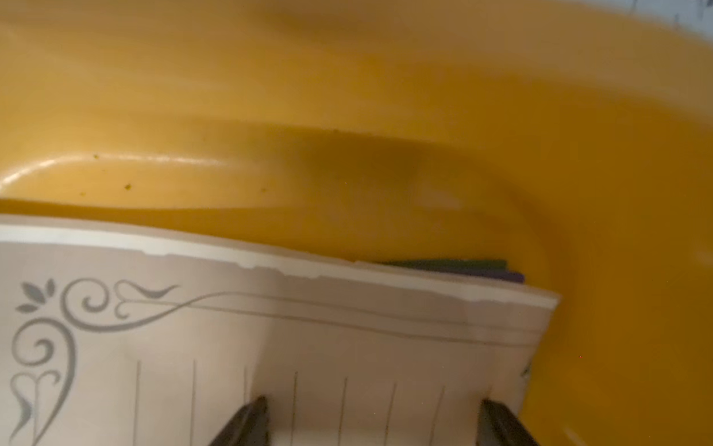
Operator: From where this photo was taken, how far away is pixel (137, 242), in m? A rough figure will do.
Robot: Close to 0.09 m.
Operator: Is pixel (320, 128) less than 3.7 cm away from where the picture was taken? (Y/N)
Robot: N
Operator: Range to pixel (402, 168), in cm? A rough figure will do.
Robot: The camera is 9 cm from pixel (402, 168).
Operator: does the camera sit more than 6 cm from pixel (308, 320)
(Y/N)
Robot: Y
